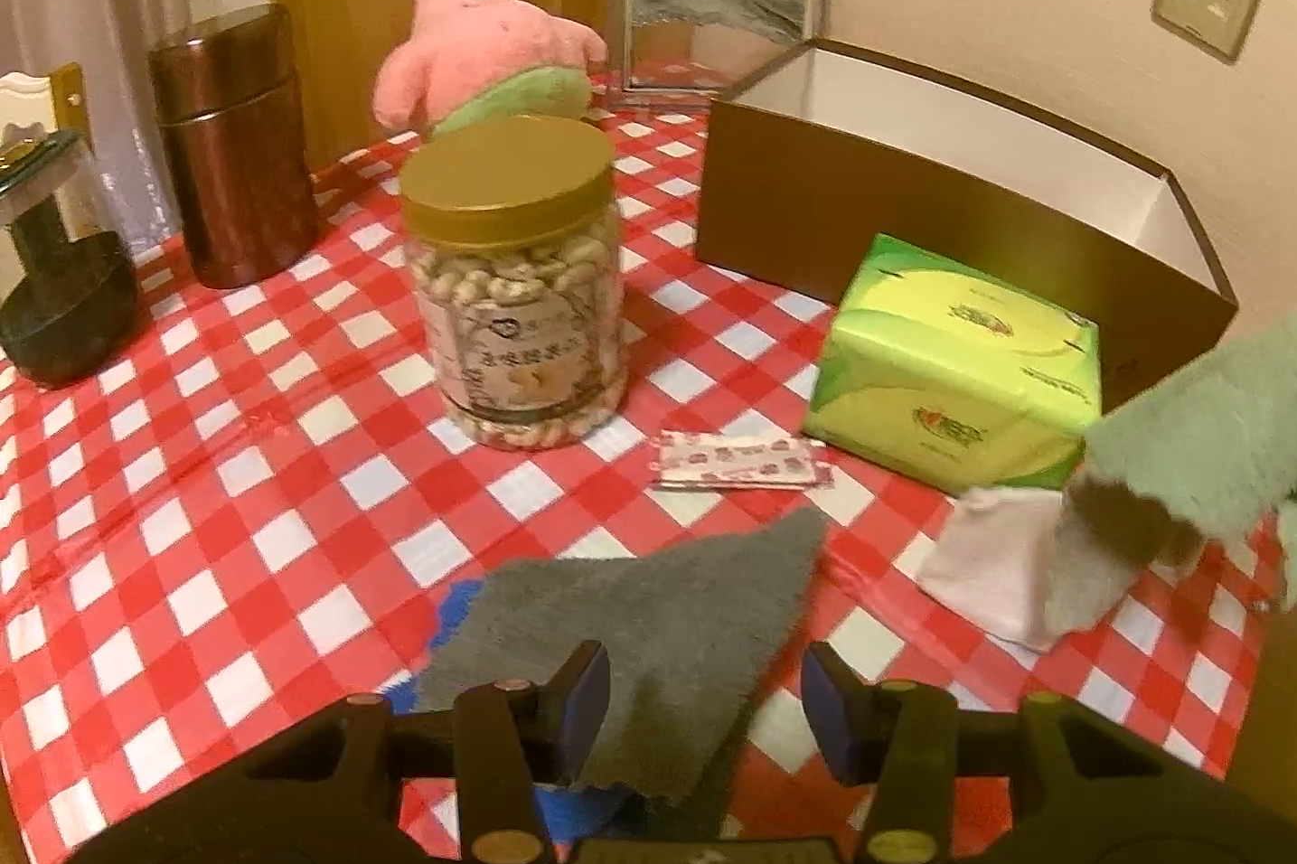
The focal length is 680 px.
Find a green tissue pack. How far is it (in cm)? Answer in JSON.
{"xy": [957, 370], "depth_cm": 27.7}
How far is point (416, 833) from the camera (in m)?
0.206
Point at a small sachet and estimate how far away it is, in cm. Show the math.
Location: (737, 461)
Opposite edges: (654, 460), (827, 465)
Span in the image = sqrt((827 - 654)^2 + (465 - 460)^2) = 173 px
True span ≈ 8.5 cm
Depth = focal length * true span / span in the image = 680 * 8.5 / 173 = 33.4 cm
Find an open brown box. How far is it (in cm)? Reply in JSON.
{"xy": [950, 190], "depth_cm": 33.1}
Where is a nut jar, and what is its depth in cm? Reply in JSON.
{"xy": [514, 280], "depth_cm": 25.2}
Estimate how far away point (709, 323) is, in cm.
40.0
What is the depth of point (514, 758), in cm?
7.5
